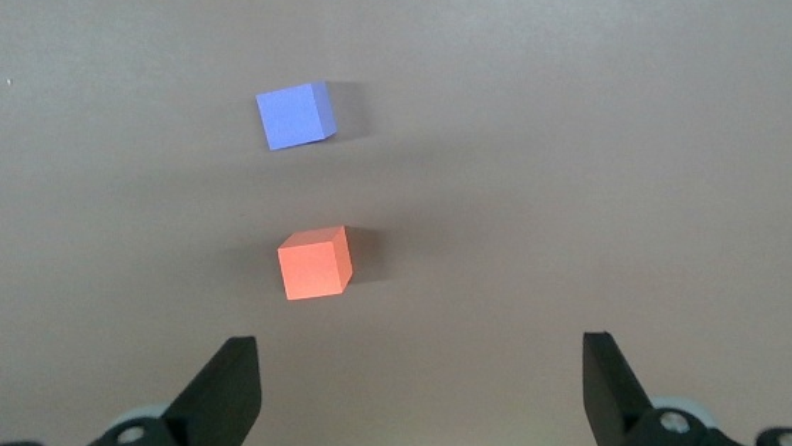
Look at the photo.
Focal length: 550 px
my fingertips and the blue block at (298,115): how far apart? Roughly is fine. Don't use digits.
four hundred forty-five millimetres
